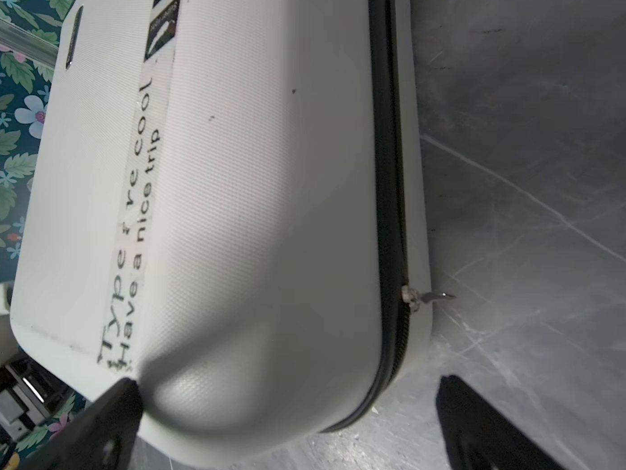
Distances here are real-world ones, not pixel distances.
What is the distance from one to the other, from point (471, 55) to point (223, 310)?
284mm

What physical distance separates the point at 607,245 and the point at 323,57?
0.674 ft

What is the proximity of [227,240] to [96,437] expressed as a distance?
0.179 ft

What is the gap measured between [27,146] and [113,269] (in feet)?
2.481

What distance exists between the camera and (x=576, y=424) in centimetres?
19.4

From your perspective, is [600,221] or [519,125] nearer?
[600,221]

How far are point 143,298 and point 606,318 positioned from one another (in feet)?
0.807

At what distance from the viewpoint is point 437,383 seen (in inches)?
9.39

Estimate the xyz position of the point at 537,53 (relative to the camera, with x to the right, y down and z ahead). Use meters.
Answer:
(0.164, -0.127, 0.232)

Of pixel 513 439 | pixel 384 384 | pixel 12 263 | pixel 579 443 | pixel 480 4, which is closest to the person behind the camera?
pixel 513 439

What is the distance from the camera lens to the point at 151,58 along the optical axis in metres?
0.119

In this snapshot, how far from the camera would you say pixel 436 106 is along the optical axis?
0.269 m

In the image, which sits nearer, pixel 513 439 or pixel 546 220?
pixel 513 439

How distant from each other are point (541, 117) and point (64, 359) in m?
0.320

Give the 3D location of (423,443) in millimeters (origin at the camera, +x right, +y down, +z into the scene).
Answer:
(80, 143, 238)

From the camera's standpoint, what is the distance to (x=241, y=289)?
0.284 ft

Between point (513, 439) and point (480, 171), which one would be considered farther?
point (480, 171)

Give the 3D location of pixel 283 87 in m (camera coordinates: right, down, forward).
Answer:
(-0.009, -0.043, 0.091)

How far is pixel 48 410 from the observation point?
0.900ft

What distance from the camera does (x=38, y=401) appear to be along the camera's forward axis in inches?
10.71

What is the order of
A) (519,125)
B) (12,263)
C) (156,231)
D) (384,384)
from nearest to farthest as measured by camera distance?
(156,231) → (384,384) → (519,125) → (12,263)

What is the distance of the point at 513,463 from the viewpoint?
69mm

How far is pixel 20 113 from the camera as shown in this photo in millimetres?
583
